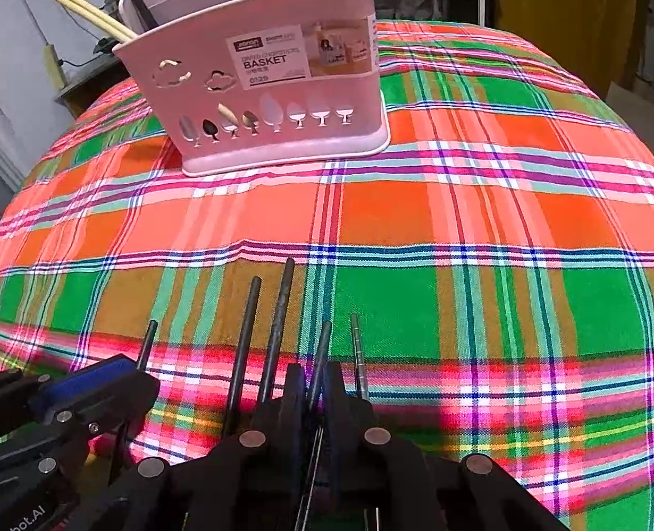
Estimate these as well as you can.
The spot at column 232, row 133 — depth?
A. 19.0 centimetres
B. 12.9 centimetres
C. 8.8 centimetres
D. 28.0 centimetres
A
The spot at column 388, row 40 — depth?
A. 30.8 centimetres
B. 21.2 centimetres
A
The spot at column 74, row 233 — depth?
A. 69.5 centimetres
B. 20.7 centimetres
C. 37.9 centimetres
B
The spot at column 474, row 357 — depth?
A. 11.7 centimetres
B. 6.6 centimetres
A
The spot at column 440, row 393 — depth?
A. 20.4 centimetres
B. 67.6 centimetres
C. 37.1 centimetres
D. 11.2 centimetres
D
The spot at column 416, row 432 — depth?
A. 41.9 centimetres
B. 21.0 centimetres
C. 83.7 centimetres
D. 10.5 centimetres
D
